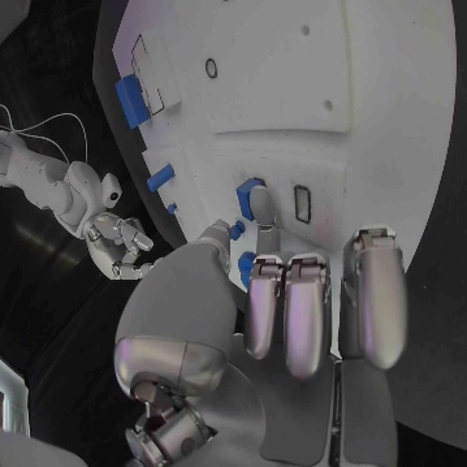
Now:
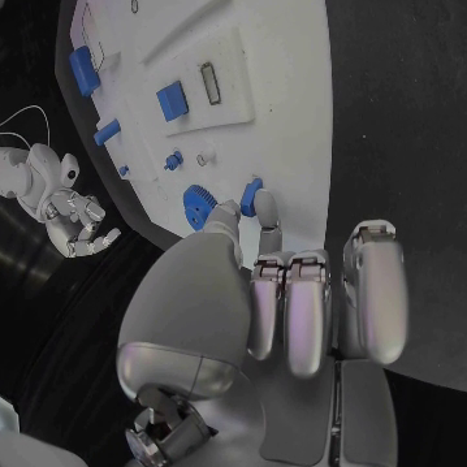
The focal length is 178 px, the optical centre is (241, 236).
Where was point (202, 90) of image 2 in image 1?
[290, 203]
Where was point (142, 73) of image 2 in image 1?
[210, 138]
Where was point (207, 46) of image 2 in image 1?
[309, 172]
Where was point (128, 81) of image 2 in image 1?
[189, 134]
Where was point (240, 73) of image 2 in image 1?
[337, 213]
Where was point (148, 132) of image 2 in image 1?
[209, 191]
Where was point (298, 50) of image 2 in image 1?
[396, 217]
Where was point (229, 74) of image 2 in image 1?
[326, 209]
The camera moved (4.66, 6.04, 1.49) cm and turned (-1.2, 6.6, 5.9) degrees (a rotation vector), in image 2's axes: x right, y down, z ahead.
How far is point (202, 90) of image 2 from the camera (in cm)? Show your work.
Match in image 1: (290, 203)
Lens distortion: too large to triangulate
Depth: about 11.0 cm
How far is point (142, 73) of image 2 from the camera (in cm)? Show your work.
Match in image 1: (210, 138)
Lens distortion: too large to triangulate
Depth: about 13.4 cm
